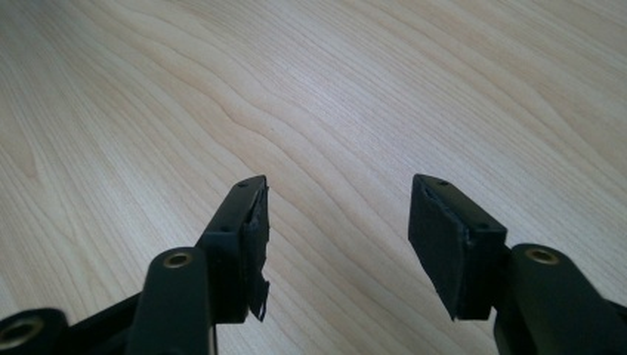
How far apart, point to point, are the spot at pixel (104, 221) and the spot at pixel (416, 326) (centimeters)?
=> 16.7
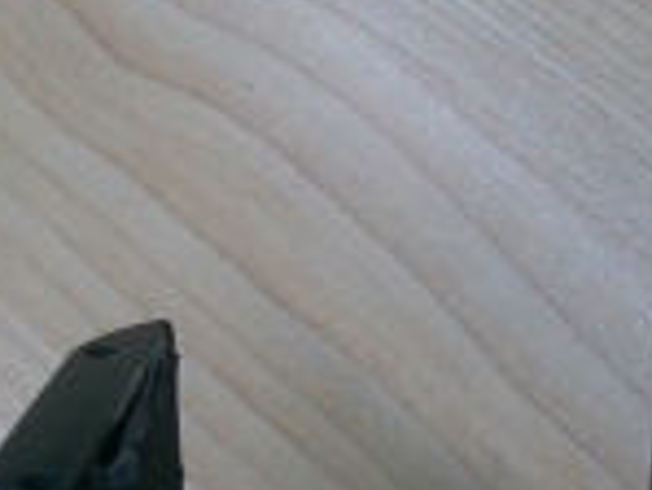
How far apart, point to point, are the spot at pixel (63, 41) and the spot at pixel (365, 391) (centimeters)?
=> 8.4
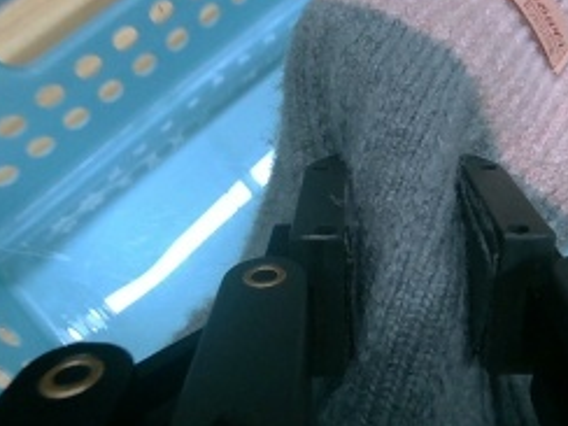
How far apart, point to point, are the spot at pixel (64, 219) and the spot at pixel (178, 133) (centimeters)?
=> 5.2
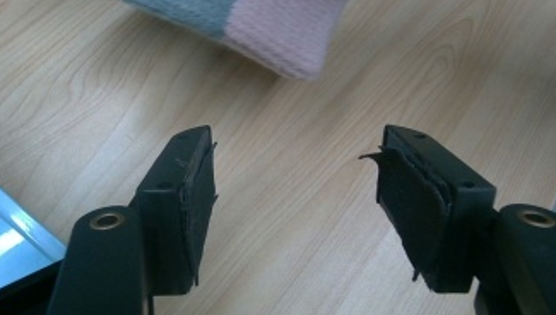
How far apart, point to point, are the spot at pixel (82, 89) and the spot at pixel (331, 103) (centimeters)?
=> 15.3
